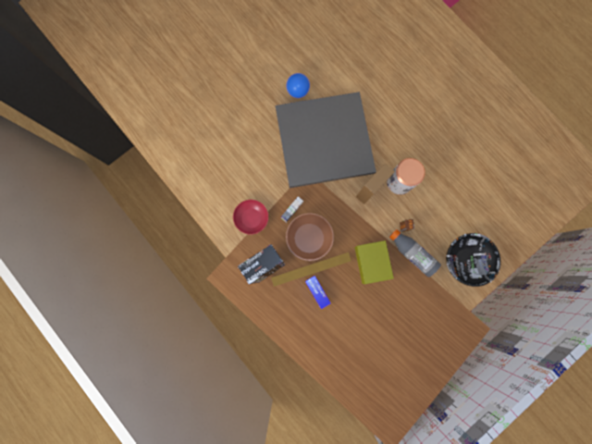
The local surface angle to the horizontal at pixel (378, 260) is 0 degrees.
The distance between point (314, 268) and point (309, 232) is 10 centimeters.
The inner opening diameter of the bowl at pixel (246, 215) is 9 centimeters.
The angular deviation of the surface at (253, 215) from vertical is 90 degrees.
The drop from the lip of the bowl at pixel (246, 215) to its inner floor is 2 centimeters.
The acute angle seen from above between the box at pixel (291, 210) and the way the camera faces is 38 degrees.
